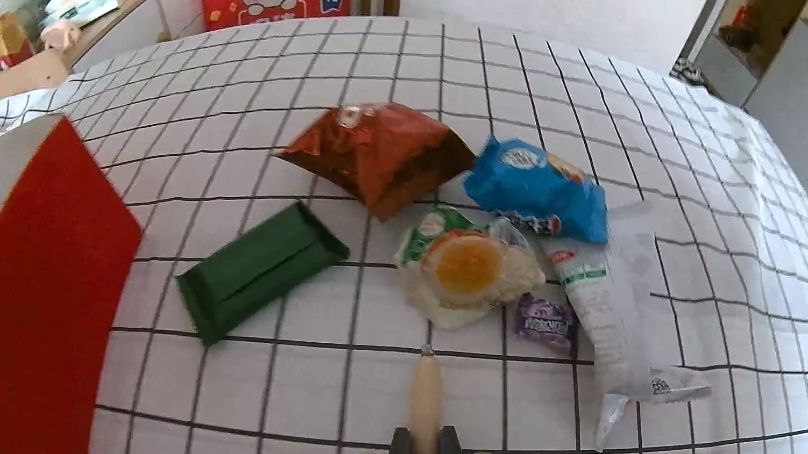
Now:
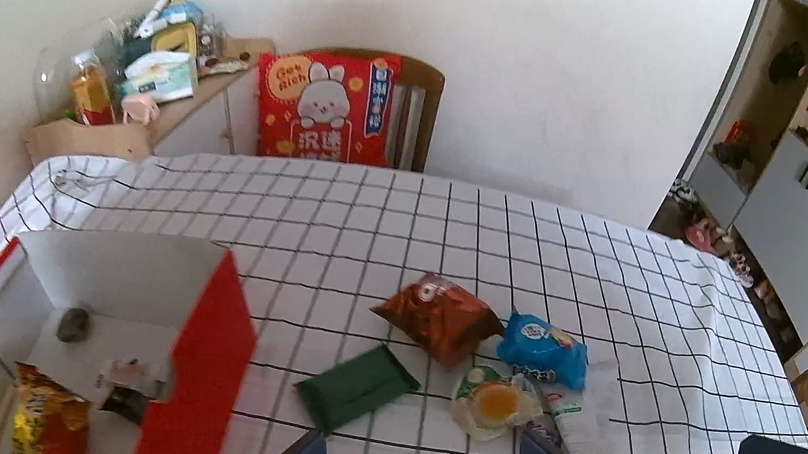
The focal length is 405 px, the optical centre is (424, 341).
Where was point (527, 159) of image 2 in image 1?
[514, 23]
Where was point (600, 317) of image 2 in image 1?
[617, 157]
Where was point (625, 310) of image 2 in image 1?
[649, 152]
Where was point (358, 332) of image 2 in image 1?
[271, 193]
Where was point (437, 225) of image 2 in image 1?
[387, 60]
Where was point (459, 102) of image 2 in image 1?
out of view
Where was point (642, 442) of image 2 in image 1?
[692, 328]
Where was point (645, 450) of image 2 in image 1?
[698, 340]
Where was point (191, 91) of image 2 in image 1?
[117, 4]
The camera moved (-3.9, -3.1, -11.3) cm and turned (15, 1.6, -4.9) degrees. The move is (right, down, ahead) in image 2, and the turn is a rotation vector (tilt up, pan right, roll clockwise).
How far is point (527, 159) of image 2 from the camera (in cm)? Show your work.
In image 1: (514, 23)
Lens distortion: too large to triangulate
Depth ≈ 109.7 cm
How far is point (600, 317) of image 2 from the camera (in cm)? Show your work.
In image 1: (617, 157)
Lens distortion: too large to triangulate
Depth ≈ 41.3 cm
